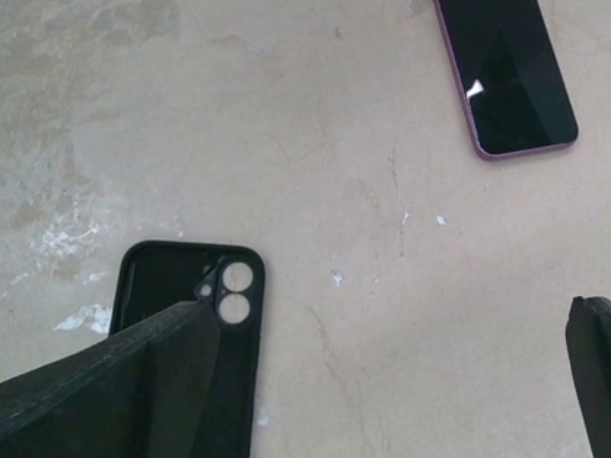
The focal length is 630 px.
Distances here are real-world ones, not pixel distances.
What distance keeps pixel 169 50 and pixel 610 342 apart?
335 millimetres

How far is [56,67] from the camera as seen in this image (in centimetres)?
39.0

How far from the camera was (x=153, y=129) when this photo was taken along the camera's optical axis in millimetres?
383

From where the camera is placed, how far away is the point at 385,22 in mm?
400

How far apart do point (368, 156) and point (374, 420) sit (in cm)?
15.3

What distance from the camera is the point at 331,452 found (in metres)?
0.344

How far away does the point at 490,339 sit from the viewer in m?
0.356

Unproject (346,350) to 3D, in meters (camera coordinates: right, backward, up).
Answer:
(0.024, -0.355, -0.068)

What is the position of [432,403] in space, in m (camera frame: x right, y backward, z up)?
(0.072, -0.349, -0.098)

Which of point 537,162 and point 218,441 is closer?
point 218,441

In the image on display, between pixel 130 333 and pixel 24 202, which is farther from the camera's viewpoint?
pixel 24 202

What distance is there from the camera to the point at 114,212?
1.221 feet

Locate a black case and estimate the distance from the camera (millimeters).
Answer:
[228,432], 343 millimeters

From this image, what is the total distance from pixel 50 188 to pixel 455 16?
10.33 inches

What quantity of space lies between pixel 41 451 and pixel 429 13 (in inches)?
14.63

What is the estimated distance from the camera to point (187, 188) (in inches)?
14.77

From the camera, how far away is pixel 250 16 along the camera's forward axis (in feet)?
1.311
